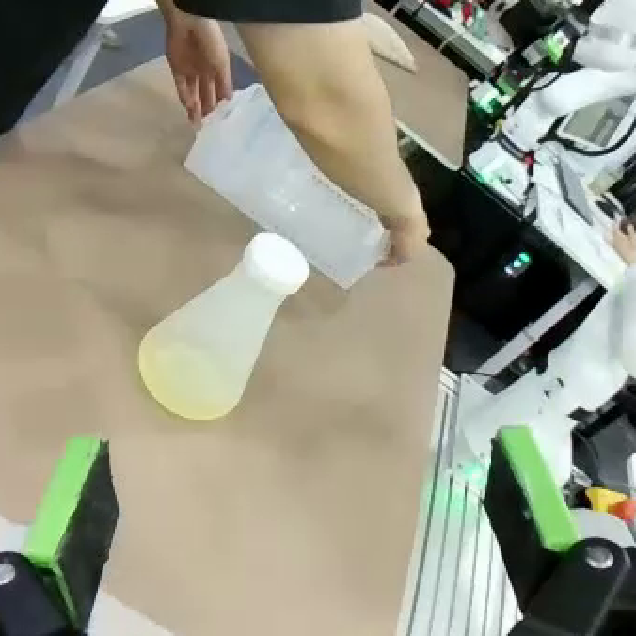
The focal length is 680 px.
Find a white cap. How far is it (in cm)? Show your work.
Position in the image: (275, 262)
Endpoints: (249, 246), (305, 281)
Size in pixels = sqrt((305 - 249)**2 + (281 - 246)**2) = 66 px
Actual size ~ 5.1 cm
Distance = focal length * actual size / size in pixels = 680 * 5.1 / 66 = 52.5 cm
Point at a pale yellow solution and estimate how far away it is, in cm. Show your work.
Position in the image: (187, 379)
Endpoints: (139, 363), (238, 400)
Size in pixels = sqrt((238 - 139)**2 + (400 - 363)**2) = 106 px
Actual size ~ 9.3 cm
Distance = focal length * actual size / size in pixels = 680 * 9.3 / 106 = 59.7 cm
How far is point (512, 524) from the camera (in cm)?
12.9
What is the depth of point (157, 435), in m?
0.553
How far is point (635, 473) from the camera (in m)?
1.187
